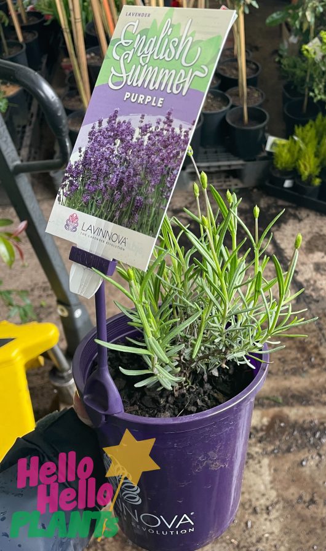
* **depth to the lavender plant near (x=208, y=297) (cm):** 58.2
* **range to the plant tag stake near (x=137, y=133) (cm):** 48.4
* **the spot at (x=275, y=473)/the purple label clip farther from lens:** spot at (x=275, y=473)
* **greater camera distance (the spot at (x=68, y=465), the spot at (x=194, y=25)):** spot at (x=68, y=465)
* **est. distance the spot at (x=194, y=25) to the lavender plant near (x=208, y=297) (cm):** 20.6
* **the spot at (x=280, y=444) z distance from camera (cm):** 84.1
